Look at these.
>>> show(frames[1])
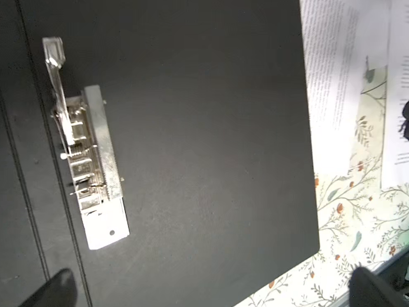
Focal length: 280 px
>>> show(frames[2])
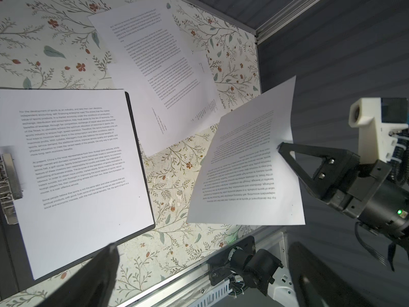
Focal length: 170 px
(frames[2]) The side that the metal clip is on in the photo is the left.
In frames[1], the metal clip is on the left.
